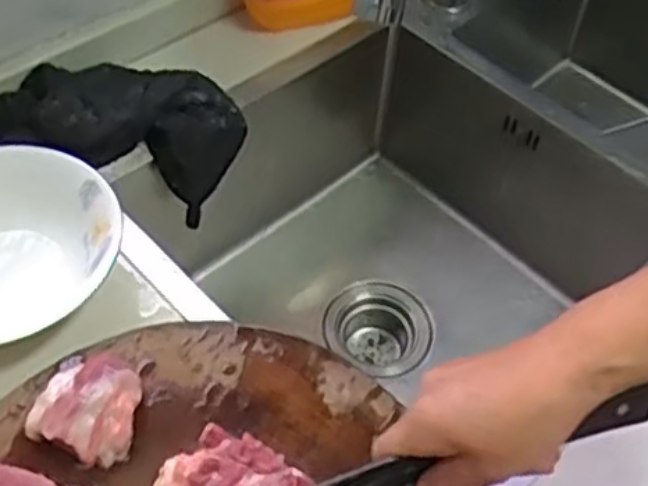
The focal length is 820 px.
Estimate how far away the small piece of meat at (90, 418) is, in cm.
51.0
